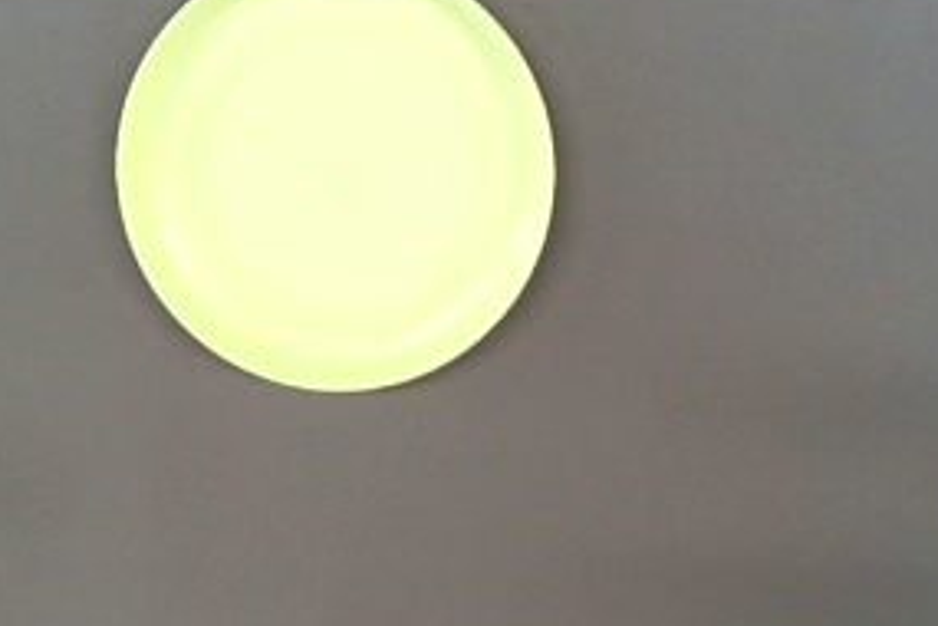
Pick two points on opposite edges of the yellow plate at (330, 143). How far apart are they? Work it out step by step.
Actual size ~ 18.4 cm
Edges: (116, 169), (551, 169)
Apparent size = 551 - 116 = 435 px
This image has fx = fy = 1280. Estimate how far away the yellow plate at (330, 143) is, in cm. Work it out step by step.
Distance = focal length * actual size / apparent size = 1280 * 18.4 / 435 = 54.1 cm
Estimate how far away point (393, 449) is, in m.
0.589
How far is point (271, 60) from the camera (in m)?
0.537
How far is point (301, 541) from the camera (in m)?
0.605
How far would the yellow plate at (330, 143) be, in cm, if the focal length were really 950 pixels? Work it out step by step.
Distance = focal length * actual size / apparent size = 950 * 18.4 / 435 = 40.2 cm
